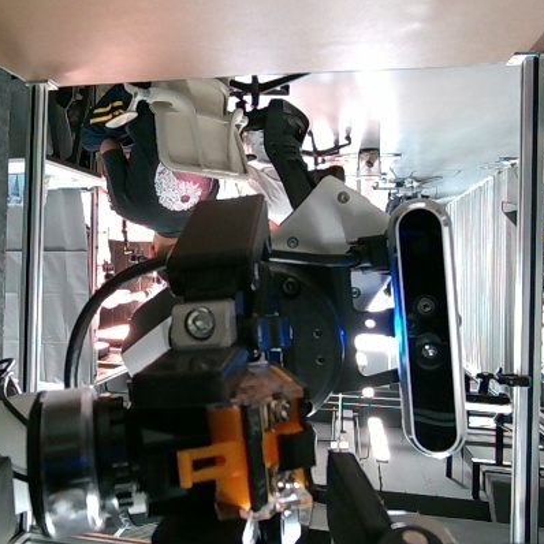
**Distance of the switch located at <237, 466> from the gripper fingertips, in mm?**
31 mm

